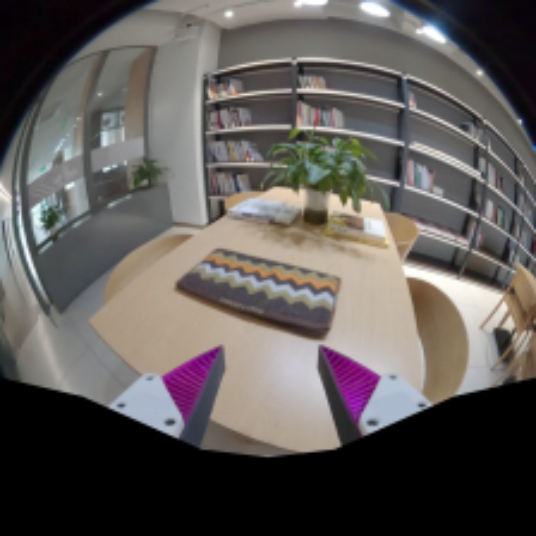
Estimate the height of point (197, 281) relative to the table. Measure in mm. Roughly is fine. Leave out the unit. 19
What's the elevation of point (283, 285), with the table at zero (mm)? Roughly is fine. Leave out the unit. 18
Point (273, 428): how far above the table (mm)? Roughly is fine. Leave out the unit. 0
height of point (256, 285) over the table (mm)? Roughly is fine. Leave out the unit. 18
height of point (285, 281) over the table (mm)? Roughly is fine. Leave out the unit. 17
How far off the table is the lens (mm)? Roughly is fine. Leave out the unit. 290
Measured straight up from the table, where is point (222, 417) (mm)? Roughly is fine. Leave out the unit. 0
